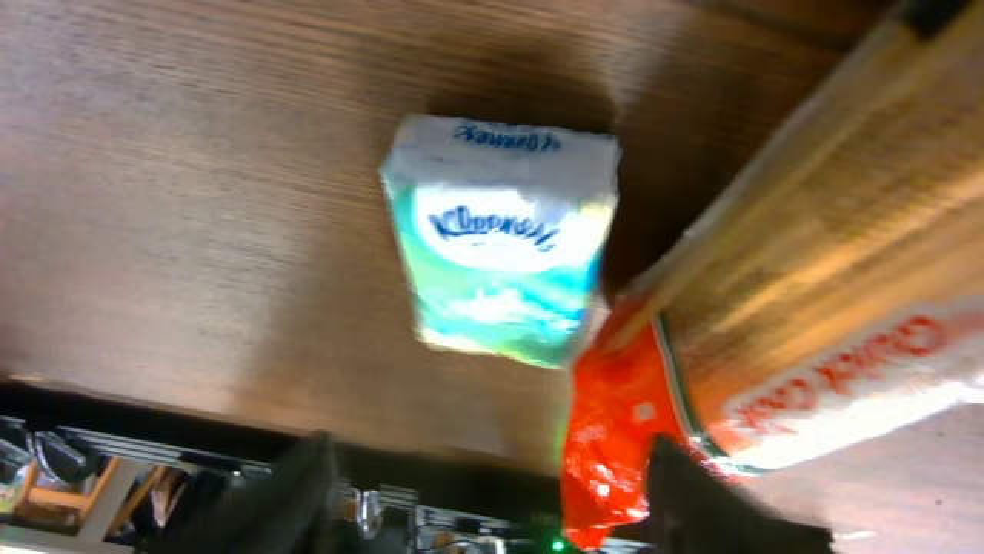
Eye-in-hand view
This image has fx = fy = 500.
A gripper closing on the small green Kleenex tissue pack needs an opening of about 0.05 meters.
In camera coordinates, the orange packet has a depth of 0.10 meters.
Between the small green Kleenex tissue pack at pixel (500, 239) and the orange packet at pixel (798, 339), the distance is 0.06 meters.
